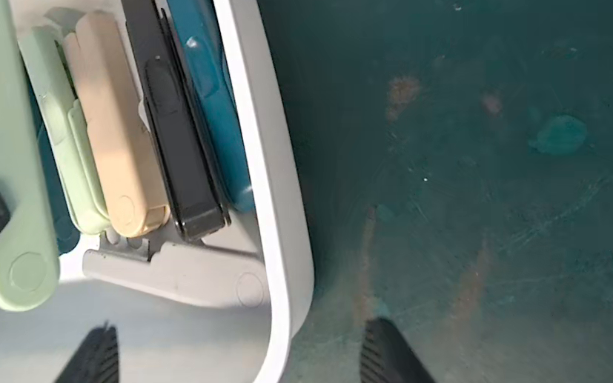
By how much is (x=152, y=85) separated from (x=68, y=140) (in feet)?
0.272

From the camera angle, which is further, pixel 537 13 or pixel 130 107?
pixel 130 107

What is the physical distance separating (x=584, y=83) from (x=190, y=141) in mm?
183

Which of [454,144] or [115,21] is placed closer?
[454,144]

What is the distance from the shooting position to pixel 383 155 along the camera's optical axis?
10.67 inches

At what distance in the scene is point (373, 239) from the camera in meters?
0.278

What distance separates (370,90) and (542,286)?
0.362ft

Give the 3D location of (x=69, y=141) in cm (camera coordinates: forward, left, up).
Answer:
(30.3, 15.4, 3.0)

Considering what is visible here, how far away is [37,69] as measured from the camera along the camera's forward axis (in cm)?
30.7

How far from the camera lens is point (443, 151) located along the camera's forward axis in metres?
0.261

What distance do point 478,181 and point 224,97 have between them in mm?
129

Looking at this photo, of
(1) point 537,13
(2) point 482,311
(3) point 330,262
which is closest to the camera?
(1) point 537,13

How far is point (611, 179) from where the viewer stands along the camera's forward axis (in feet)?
0.782

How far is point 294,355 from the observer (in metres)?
0.300

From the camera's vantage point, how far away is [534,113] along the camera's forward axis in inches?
9.64

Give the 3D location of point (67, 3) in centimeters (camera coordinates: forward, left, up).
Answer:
(30.1, 16.2, 11.8)

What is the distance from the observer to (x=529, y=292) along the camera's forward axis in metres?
0.254

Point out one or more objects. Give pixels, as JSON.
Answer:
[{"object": "box", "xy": [286, 148]}]
